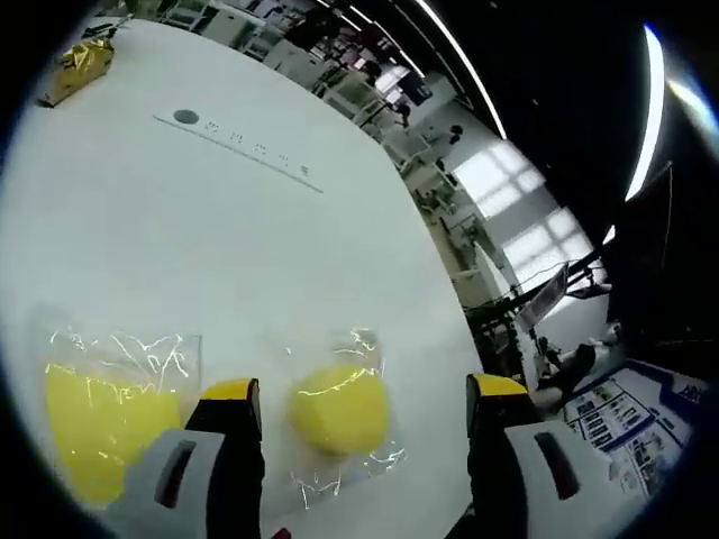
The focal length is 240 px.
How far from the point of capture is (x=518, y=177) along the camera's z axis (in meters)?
4.160

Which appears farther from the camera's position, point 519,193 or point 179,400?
point 519,193

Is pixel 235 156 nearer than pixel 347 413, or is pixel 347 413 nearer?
pixel 347 413

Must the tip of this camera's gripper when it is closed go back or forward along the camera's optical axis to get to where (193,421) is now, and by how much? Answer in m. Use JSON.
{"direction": "back", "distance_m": 0.066}

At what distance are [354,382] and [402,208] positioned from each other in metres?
0.562

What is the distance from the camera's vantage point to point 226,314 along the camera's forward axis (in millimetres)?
161

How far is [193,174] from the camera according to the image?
18.8 cm

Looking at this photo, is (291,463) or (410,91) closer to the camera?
(291,463)

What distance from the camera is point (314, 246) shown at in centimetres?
28.3

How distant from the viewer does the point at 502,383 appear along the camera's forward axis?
0.089 m

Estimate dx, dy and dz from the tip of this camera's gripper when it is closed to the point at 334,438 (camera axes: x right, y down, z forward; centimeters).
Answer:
(-1.8, 6.5, 0.9)

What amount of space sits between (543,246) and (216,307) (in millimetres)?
5124

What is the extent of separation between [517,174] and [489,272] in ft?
13.128

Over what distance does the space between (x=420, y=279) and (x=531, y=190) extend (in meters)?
5.211

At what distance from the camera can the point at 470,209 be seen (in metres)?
4.618

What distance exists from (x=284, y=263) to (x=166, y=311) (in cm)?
13.1

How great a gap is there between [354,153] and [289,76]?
2306 millimetres

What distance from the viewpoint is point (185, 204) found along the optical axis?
0.558ft

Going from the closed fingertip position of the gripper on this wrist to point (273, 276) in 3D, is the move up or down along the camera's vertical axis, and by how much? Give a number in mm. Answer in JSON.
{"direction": "up", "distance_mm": 44}

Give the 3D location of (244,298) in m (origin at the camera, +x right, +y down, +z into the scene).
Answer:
(-0.100, 0.023, 0.181)

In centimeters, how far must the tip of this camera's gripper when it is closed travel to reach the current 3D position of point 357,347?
13.2

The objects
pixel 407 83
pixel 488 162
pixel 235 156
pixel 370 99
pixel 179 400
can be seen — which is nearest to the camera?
pixel 179 400

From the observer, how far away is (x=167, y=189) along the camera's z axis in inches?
6.21

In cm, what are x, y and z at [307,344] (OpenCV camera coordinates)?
(-5.2, 6.7, 20.6)

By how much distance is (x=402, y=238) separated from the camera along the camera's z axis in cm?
52.1

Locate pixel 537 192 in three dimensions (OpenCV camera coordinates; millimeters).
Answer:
(3693, -1656, 3874)

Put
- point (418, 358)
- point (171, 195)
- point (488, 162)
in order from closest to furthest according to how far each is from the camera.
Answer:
point (171, 195)
point (418, 358)
point (488, 162)
